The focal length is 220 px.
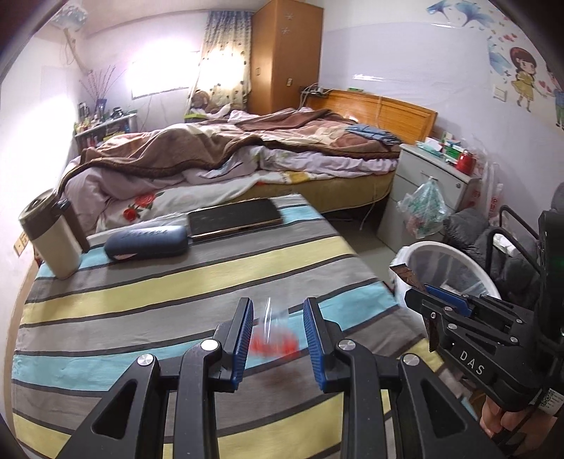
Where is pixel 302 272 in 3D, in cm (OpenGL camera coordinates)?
(2.9, -3.1, -27.8)

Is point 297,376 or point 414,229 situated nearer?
point 297,376

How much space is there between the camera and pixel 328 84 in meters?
1.716

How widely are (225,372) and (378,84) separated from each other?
1.965m

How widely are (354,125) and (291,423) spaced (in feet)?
4.564

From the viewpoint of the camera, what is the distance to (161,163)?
676 millimetres

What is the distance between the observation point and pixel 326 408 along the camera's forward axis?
0.152 m

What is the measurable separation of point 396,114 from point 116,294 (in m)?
1.672

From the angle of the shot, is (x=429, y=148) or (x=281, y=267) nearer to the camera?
(x=281, y=267)

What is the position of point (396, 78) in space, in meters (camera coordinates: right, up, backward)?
(0.874, 1.264, -1.074)

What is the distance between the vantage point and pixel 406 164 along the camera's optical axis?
869mm

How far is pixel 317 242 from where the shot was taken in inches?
12.88

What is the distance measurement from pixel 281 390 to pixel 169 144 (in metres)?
0.874

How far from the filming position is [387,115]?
3.903 ft

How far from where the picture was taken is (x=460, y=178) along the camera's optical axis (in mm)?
633

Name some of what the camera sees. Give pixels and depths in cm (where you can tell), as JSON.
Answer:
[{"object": "beige thermos", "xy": [49, 235]}, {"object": "dark blue glasses case", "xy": [146, 242]}, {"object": "striped table", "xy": [175, 282], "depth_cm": 25.3}, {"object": "bin", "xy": [446, 268], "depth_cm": 34.8}, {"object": "dark tablet", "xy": [234, 217], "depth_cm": 35.5}, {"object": "bed", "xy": [229, 155], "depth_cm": 75.4}]

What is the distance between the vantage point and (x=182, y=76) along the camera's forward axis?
176.2 centimetres

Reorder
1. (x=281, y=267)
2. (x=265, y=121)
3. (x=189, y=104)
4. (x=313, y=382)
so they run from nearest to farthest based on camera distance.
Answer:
(x=313, y=382) → (x=281, y=267) → (x=265, y=121) → (x=189, y=104)
